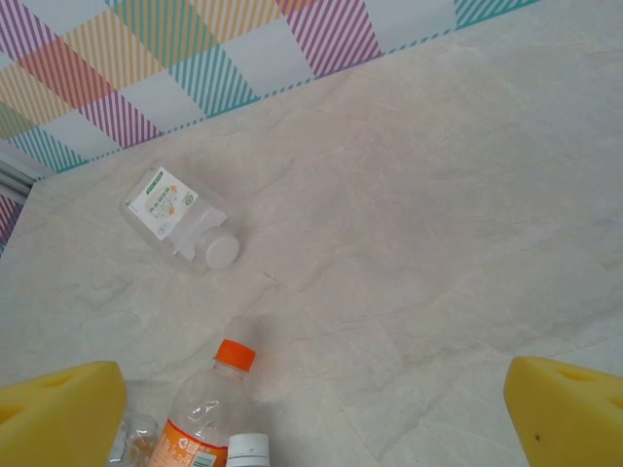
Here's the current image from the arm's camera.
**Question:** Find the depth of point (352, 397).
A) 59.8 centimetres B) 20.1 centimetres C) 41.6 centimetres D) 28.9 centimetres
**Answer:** D

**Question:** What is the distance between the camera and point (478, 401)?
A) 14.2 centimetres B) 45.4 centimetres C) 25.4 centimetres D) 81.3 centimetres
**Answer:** C

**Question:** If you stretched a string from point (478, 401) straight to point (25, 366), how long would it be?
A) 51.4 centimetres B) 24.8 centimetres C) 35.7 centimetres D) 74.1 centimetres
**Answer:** A

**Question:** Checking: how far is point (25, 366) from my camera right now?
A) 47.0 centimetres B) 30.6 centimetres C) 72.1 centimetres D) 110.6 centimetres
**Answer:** A

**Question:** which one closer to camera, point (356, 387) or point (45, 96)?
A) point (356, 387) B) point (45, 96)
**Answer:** A

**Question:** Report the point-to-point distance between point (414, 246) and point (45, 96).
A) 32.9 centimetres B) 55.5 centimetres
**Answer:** B

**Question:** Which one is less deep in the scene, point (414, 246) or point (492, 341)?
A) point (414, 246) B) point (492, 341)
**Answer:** B

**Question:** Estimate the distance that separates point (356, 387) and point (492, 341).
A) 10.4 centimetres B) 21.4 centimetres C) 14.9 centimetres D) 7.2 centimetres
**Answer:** A

